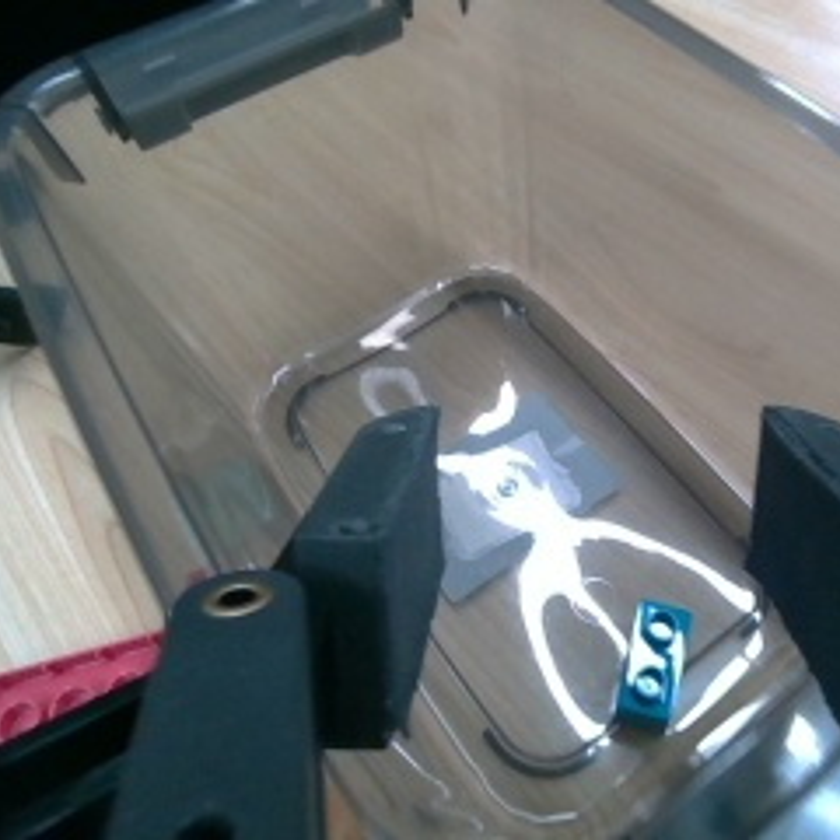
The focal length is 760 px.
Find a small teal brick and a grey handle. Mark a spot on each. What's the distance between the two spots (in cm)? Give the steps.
Small teal brick: at (656, 663), depth ≈ 22.7 cm
Grey handle: at (232, 54), depth ≈ 22.1 cm
Gap in the image plane ≈ 21.9 cm
Depth gap = 22.7 - 22.1 = 0.6 cm
Total distance = √(gap in the image plane² + depth gap²) = √(21.9² + 0.6²) = 21.9 cm
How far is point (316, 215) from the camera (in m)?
0.27
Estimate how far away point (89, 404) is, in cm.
13.9
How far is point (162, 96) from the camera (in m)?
0.21
